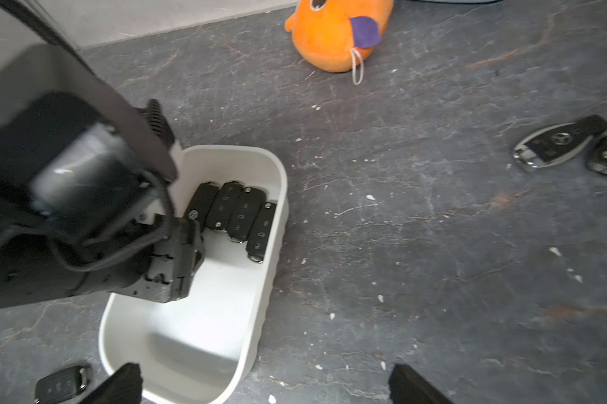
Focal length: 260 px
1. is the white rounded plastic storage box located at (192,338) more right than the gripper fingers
No.
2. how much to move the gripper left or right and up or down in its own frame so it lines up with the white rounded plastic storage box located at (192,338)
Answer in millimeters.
89 millimeters to the left; 148 millimeters down.
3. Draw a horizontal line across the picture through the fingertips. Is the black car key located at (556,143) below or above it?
Above.
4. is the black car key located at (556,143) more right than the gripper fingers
Yes.
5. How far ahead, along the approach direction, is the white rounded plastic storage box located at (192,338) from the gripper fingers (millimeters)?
Roughly 146 millimeters.
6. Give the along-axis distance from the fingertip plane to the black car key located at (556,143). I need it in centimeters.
Roughly 18.8 centimeters.
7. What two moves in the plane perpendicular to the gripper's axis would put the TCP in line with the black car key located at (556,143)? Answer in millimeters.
267 millimeters to the right; 47 millimeters up.
